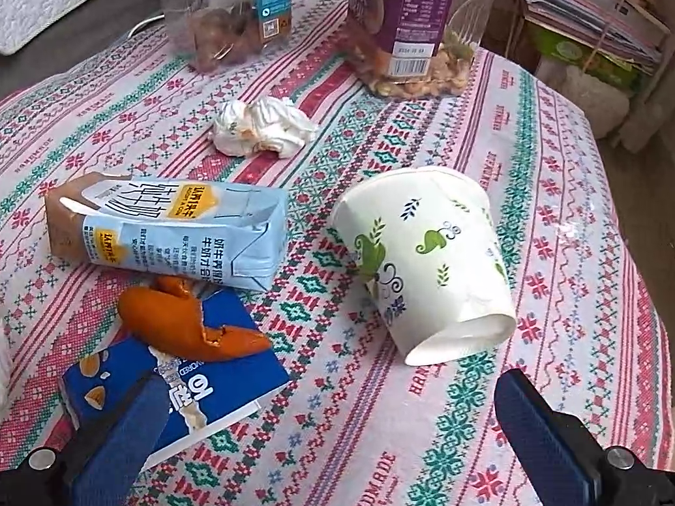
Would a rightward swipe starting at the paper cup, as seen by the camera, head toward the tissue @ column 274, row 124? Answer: no
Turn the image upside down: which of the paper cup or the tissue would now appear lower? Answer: the tissue
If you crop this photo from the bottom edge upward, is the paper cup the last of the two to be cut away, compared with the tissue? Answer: no
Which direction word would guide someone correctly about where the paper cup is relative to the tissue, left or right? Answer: right
